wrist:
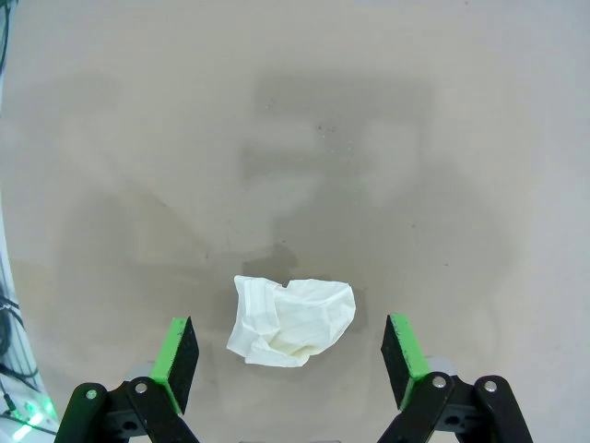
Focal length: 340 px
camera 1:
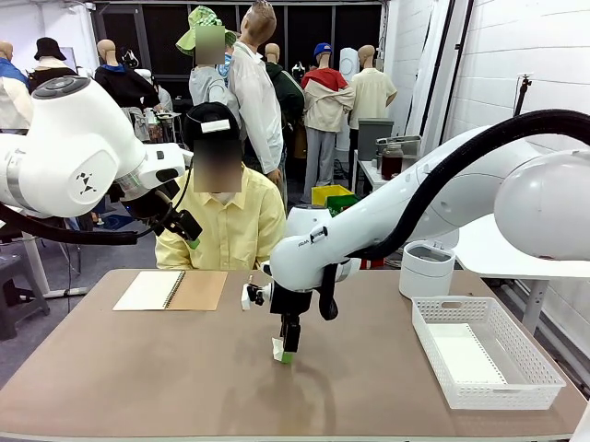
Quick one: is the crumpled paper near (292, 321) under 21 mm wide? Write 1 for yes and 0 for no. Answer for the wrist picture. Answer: 0
